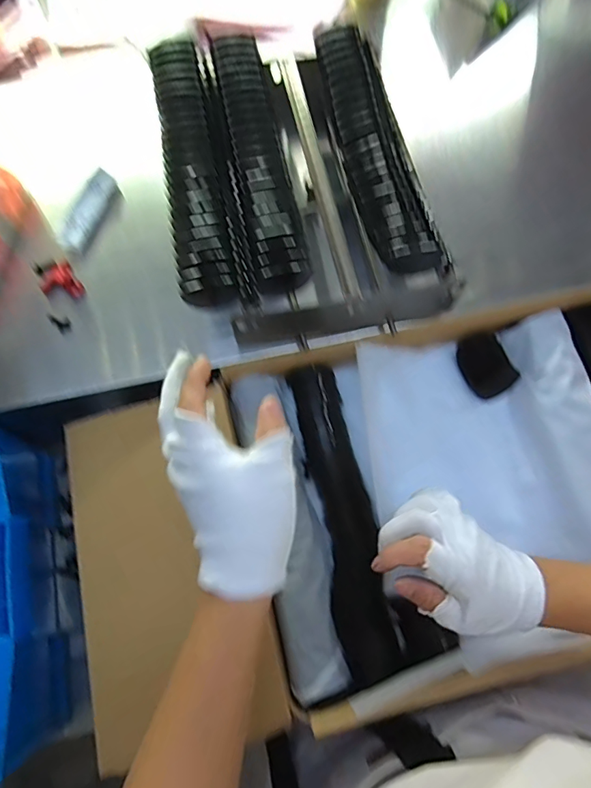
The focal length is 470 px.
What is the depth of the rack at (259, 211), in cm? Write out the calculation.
Edge pixels: (249, 35), (290, 343)
Physical size ≈ 31.0 cm
Size in the image = √((290 - 249)² + (343 - 35)²) = 311 px
Distance from the camera = focal length × physical size / size in the image = 470 × 31.0 / 311 = 46.8 cm
